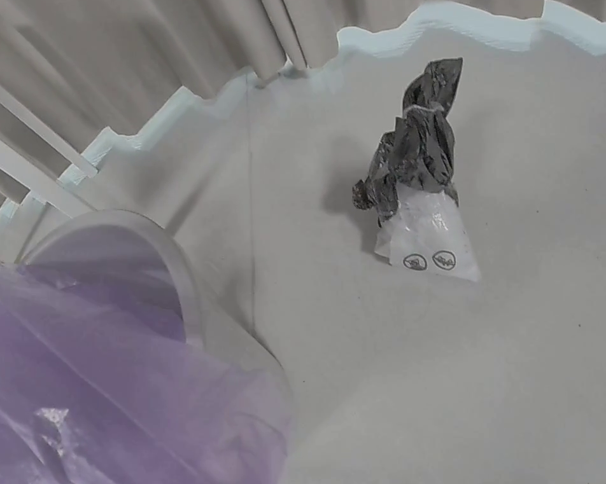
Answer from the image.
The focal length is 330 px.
- Is the point at (144, 47) or is the point at (204, 212) the farther one from the camera?
- the point at (144, 47)
- Tell me if the point at (53, 263) is nearer to the camera than 11 in.
- yes
- Say how far the point at (35, 91) is from the point at (53, 263).
- 25.5 in
- Please tell me the depth of the point at (35, 91) as seen from the camera.
- 22.5 in
- Tell me if the point at (477, 304) is nearer to the camera than 8 in.
- no
- So how far away from us is the point at (258, 229) in this picture?
- 17.9 in
